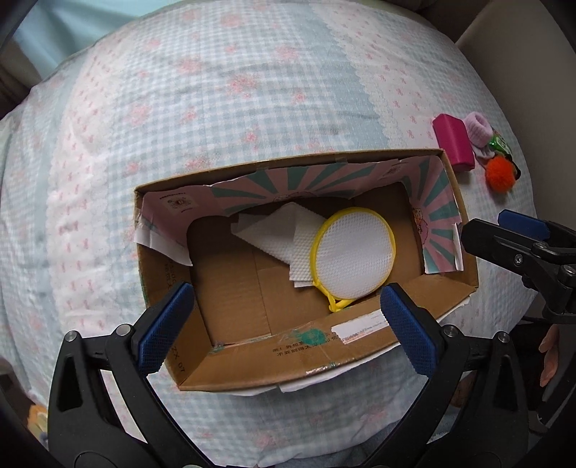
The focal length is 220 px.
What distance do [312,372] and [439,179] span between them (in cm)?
23.8

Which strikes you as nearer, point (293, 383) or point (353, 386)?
point (293, 383)

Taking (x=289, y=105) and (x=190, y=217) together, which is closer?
(x=190, y=217)

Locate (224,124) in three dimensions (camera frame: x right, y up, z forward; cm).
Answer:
(-8.6, 12.9, 27.2)

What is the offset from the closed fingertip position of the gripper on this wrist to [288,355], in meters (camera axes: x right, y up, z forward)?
(0.000, -0.084, 0.039)

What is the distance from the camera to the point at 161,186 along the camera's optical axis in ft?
0.52

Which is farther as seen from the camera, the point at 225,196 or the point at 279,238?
the point at 279,238

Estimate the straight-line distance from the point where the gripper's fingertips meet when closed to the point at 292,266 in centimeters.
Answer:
10.9

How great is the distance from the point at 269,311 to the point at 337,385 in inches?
5.69

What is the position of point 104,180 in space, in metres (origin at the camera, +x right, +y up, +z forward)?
(-0.271, 0.059, 0.240)

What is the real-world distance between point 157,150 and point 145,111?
86 mm

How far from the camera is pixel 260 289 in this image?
0.24 meters

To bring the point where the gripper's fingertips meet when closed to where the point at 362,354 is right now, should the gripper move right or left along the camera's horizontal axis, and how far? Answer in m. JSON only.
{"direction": "right", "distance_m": 0.060}

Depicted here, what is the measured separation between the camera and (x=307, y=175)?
20.0 cm

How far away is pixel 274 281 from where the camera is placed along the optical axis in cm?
24.5

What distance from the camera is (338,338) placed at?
0.587ft

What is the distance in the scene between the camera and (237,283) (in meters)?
0.24

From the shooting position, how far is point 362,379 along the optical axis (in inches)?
9.18

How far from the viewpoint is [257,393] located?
0.14 m

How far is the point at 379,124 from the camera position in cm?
30.3

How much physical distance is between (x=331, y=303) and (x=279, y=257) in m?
0.08

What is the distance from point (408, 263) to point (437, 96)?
1.183 feet

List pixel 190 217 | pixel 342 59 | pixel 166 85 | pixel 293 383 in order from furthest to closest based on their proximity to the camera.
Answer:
pixel 342 59 > pixel 166 85 > pixel 190 217 > pixel 293 383

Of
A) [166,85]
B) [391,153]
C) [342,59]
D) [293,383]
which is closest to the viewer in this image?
[293,383]

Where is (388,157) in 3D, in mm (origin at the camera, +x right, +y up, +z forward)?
(96, 61, 193)

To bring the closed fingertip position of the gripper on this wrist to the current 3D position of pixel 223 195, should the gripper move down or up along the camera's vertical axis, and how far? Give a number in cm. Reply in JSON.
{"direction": "up", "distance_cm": 5.7}

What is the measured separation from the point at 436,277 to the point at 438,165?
0.454 feet
